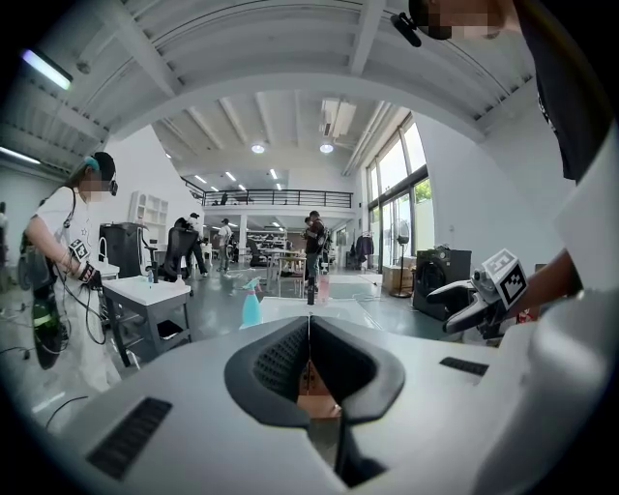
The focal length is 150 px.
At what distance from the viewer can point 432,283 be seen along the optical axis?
5.226ft

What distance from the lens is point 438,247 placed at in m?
1.644

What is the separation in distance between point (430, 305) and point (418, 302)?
10.00 inches

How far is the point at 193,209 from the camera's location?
4211 millimetres

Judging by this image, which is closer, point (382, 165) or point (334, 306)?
point (334, 306)

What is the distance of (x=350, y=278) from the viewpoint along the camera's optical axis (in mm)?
4106

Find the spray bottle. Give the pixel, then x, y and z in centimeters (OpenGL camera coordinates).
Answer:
[250, 304], at (-25.8, -25.9, -59.6)

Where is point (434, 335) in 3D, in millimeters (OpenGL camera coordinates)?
(1311, -952, -1108)

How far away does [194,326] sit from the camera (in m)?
1.203

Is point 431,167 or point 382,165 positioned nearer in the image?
point 431,167

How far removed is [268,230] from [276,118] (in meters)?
5.407

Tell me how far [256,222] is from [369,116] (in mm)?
6910

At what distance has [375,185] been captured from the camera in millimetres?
5561

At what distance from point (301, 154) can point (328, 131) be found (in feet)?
9.531

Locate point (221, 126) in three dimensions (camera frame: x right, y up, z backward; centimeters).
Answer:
(-410.1, 560.1, -511.5)

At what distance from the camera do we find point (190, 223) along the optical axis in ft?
5.309

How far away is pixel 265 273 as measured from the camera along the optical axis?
4.360 metres

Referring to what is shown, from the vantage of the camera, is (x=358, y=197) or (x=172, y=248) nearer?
(x=172, y=248)
